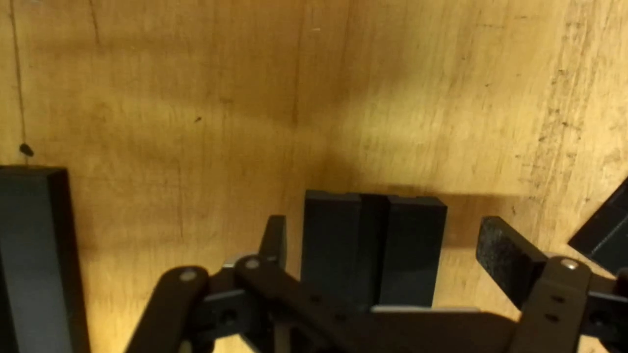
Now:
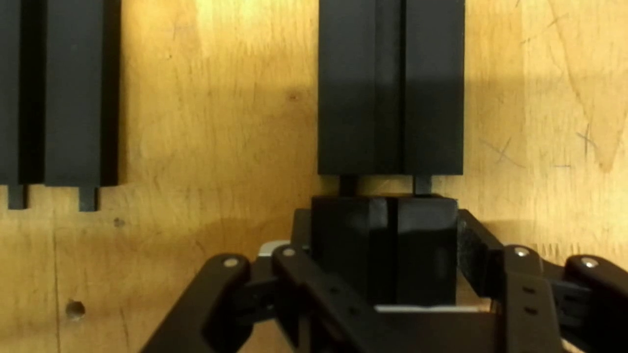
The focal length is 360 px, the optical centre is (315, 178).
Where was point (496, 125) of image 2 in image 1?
out of view
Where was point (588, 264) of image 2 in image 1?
on the gripper
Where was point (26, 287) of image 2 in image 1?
out of view
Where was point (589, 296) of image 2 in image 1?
on the gripper
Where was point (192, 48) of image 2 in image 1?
out of view
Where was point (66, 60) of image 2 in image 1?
out of view
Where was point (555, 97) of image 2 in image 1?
out of view
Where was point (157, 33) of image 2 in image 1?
out of view
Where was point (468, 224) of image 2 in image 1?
on the gripper
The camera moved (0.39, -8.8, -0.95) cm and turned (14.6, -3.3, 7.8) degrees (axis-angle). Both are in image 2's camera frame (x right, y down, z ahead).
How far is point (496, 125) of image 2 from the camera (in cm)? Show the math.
In image 1: out of view, so can't triangulate
Estimated depth ≈ 17.0 cm
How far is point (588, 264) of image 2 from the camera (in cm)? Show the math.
In image 1: it moves with the camera, so can't triangulate
Estimated depth ≈ 11.3 cm
